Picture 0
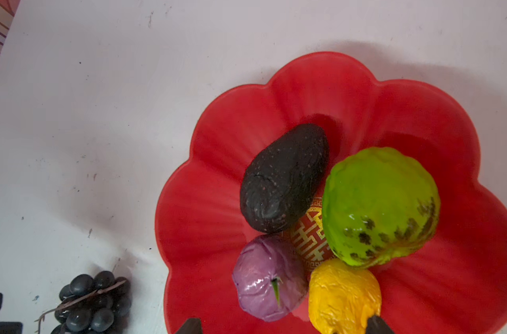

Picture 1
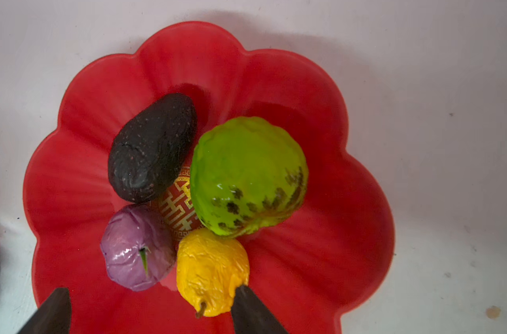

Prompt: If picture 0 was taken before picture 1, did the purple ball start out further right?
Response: yes

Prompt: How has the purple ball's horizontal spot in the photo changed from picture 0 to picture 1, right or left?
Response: left

